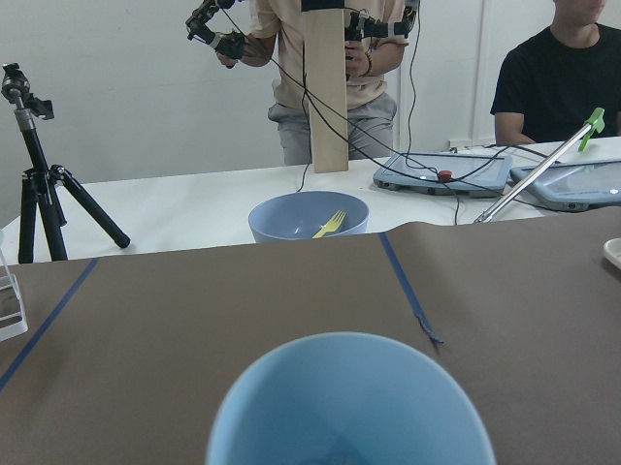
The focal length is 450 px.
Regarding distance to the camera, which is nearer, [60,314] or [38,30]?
[60,314]

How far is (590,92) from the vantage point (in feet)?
4.81

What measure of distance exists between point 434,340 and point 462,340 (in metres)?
0.03

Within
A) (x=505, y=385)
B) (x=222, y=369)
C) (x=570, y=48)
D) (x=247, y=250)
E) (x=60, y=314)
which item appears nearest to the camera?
(x=505, y=385)

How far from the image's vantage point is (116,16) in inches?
83.32

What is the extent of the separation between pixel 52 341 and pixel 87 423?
0.14 m

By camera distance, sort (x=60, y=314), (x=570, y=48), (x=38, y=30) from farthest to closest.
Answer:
(x=38, y=30)
(x=570, y=48)
(x=60, y=314)

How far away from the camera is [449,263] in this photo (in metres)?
0.55

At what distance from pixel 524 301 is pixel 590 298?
0.222ft

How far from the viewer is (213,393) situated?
1.260 feet

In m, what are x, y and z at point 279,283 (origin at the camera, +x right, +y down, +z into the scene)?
(-0.037, 0.057, 0.534)

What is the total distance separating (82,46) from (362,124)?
60.39 inches

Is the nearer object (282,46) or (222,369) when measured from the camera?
(222,369)

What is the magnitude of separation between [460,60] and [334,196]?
1.93m

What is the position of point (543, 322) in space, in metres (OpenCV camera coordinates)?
(0.226, 0.085, 0.437)

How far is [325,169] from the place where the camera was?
1207mm

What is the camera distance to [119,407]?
14.81 inches

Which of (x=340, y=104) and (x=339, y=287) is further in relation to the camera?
(x=340, y=104)

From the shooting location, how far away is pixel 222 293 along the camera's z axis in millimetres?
523

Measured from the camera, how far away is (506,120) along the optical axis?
157.0 centimetres

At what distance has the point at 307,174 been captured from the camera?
1199mm

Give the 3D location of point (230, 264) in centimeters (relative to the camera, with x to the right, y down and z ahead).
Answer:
(-10.4, 3.9, 58.3)

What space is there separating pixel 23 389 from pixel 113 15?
218.1 centimetres
